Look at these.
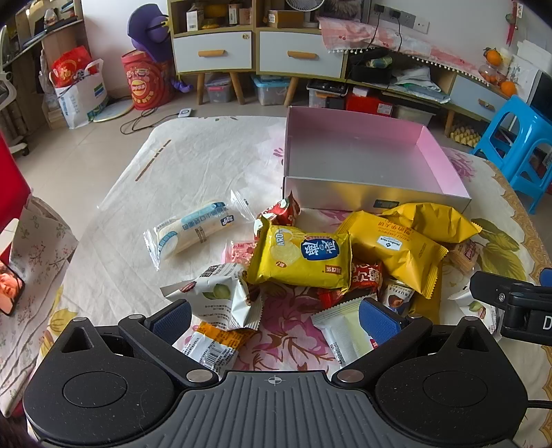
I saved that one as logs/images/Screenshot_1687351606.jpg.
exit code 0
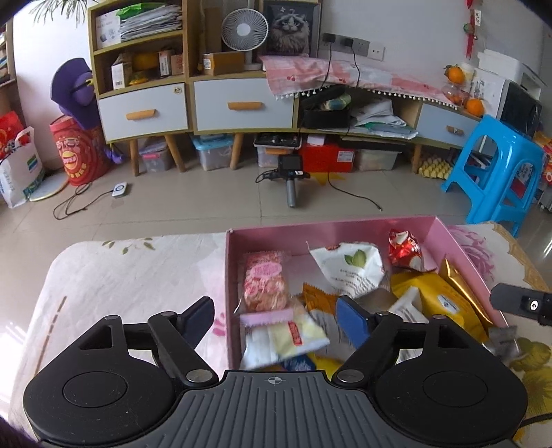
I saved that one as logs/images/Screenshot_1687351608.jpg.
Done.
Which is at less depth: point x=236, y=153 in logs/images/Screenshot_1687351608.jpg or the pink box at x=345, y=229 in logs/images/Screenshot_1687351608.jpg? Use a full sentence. Weighing point x=236, y=153 in logs/images/Screenshot_1687351608.jpg against the pink box at x=345, y=229 in logs/images/Screenshot_1687351608.jpg for camera distance, the nearer is the pink box at x=345, y=229 in logs/images/Screenshot_1687351608.jpg.
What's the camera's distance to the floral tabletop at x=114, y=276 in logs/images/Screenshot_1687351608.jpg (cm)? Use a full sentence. The distance between the camera and the floral tabletop at x=114, y=276 in logs/images/Screenshot_1687351608.jpg comes out to 25.0 cm.
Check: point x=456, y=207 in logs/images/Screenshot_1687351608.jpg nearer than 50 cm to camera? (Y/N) N
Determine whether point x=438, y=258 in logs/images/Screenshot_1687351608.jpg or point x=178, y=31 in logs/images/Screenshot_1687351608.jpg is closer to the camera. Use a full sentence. Of point x=438, y=258 in logs/images/Screenshot_1687351608.jpg and point x=178, y=31 in logs/images/Screenshot_1687351608.jpg, the one in front from the camera's view is point x=438, y=258 in logs/images/Screenshot_1687351608.jpg.
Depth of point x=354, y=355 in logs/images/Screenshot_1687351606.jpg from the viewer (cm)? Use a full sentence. The distance from the camera to point x=354, y=355 in logs/images/Screenshot_1687351606.jpg is 20.4 cm.
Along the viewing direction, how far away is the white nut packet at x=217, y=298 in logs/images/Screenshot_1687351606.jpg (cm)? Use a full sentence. The estimated depth of the white nut packet at x=217, y=298 in logs/images/Screenshot_1687351606.jpg from the camera is 18.9 cm.
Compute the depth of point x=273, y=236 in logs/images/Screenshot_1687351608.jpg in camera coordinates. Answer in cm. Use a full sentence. The distance from the camera to point x=273, y=236 in logs/images/Screenshot_1687351608.jpg is 26.0 cm.
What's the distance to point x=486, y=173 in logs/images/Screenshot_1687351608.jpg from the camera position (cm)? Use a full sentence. The camera sees point x=486, y=173 in logs/images/Screenshot_1687351608.jpg at a depth of 100.2 cm.
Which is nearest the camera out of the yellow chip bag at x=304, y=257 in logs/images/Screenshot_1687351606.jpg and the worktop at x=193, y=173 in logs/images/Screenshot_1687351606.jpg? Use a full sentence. Comparing the yellow chip bag at x=304, y=257 in logs/images/Screenshot_1687351606.jpg with the worktop at x=193, y=173 in logs/images/Screenshot_1687351606.jpg, the nearer to the camera is the yellow chip bag.
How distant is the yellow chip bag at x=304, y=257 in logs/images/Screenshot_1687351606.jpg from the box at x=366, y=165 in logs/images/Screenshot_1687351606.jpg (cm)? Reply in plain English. Straight-line distance, the box at x=366, y=165 in logs/images/Screenshot_1687351606.jpg to the yellow chip bag at x=304, y=257 in logs/images/Screenshot_1687351606.jpg: 22.5 cm.
